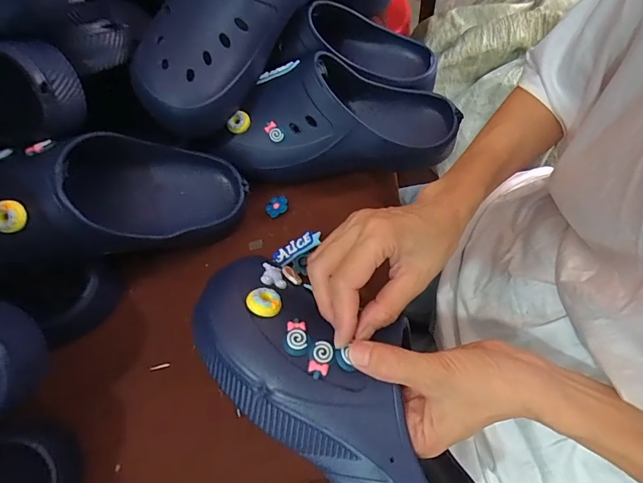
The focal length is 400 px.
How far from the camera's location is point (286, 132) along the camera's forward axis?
0.417 meters

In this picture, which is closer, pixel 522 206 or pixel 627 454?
pixel 627 454

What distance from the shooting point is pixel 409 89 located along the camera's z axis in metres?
0.445

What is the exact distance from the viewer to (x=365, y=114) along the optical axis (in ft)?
1.518

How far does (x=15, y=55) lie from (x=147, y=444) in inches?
13.10

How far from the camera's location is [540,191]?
0.424 metres

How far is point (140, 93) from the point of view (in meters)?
0.390

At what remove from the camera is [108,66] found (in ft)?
1.295

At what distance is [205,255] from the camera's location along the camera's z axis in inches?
17.36

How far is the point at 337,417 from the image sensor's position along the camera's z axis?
26.0 centimetres

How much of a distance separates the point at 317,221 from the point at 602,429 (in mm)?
308

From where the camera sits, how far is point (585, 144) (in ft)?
1.001

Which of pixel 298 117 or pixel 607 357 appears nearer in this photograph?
pixel 607 357

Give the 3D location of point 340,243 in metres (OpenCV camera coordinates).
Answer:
(0.015, 0.000, 0.275)

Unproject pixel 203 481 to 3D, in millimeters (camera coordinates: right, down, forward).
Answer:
(-94, 197, 371)

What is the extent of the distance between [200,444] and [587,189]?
1.284ft

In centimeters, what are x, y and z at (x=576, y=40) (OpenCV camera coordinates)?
(22.1, -17.4, 30.8)

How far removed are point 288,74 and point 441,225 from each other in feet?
0.816

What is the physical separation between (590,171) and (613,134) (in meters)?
0.034

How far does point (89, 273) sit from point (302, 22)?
0.331m

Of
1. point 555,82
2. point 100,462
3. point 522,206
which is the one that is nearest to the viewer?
point 555,82

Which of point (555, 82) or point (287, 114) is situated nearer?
point (555, 82)

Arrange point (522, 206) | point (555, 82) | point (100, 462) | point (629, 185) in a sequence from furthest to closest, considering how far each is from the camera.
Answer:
point (522, 206) > point (100, 462) > point (555, 82) > point (629, 185)
